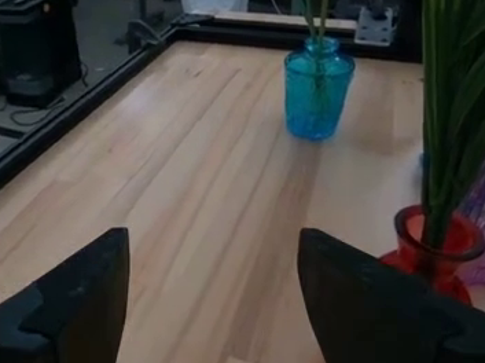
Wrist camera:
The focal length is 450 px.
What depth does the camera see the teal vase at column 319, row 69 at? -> 436 mm
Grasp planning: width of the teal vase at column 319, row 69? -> 62 mm
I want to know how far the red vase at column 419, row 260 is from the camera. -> 198 mm
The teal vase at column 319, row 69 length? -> 101 mm
